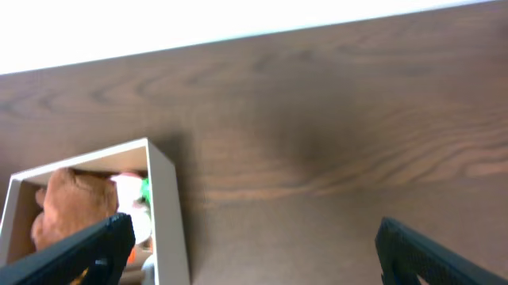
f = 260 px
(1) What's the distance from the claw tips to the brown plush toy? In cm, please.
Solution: 30.8
